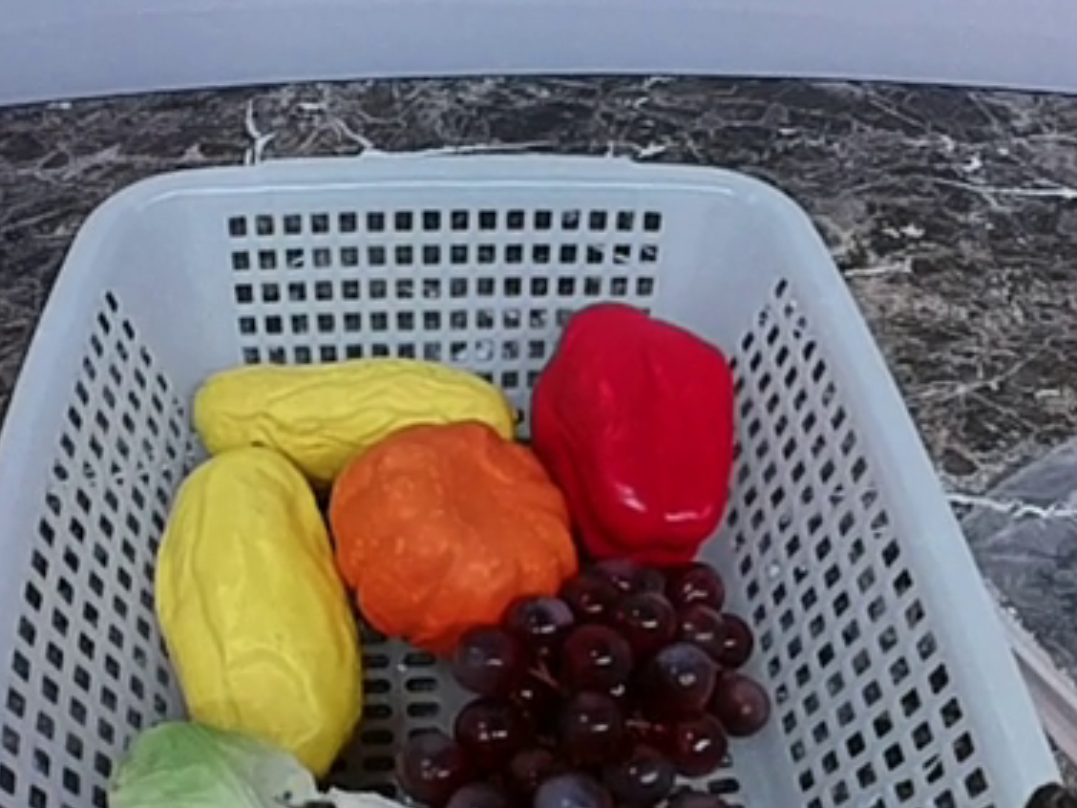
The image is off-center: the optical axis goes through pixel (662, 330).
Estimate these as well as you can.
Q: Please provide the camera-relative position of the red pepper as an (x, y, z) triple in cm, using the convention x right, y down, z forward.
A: (-1.0, 2.3, 33.3)
